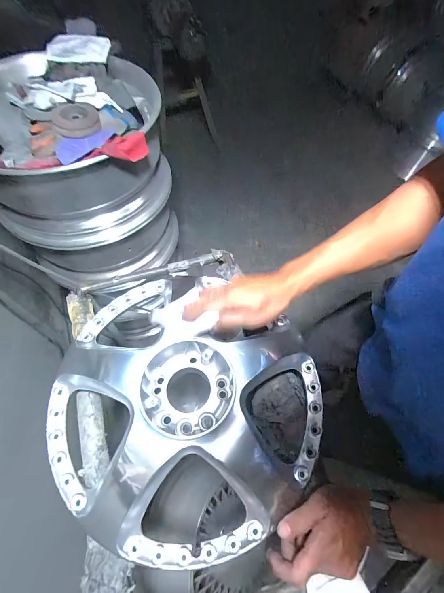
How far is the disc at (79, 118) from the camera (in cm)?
60.2
